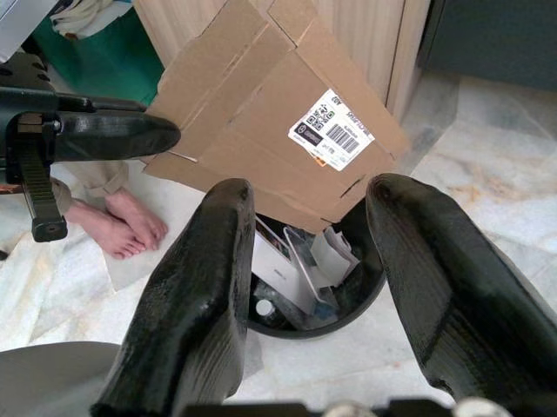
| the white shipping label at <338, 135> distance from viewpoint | 0.30 meters |
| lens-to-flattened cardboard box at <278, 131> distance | 0.27 meters |
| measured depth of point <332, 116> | 0.28 meters |
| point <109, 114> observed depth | 0.20 meters |
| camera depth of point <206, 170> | 0.27 meters |
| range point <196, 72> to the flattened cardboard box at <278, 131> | 0.08 meters |
